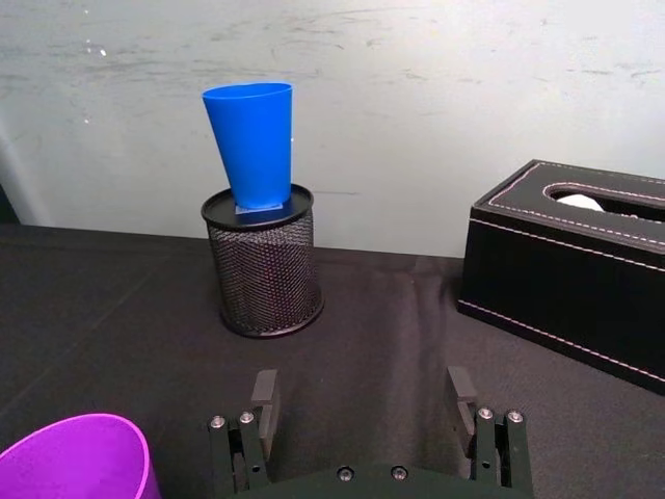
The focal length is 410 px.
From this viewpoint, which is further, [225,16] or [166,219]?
[166,219]

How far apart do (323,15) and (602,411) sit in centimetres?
54.9

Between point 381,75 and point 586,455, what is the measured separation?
507 mm

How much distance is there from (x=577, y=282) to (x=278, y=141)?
8.50 inches

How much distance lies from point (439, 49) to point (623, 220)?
14.77 inches

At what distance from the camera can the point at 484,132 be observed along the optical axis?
574mm

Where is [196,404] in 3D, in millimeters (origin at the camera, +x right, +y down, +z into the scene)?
(-88, 101, 267)

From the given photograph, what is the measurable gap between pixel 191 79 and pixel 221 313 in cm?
46.6

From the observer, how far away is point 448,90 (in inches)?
22.05

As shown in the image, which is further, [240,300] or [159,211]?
[159,211]

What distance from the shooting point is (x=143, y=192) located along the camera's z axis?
79.7 centimetres

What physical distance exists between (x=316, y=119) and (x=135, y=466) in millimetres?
550

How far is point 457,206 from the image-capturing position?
0.641m

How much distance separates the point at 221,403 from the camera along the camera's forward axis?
0.266 m

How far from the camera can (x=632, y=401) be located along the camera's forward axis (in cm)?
24.8

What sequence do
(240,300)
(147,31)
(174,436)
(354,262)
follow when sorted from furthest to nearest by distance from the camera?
1. (147,31)
2. (354,262)
3. (240,300)
4. (174,436)

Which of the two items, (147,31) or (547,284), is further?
(147,31)

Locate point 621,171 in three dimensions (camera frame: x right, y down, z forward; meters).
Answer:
(0.395, -0.108, 0.552)

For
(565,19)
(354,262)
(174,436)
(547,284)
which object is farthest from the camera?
(565,19)

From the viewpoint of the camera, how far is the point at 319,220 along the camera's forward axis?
722 mm

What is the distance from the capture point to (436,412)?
0.823 feet

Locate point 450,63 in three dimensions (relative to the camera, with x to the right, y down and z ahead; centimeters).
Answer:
(15.8, -24.8, 54.2)

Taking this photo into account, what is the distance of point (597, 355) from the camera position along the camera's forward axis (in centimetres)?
26.9
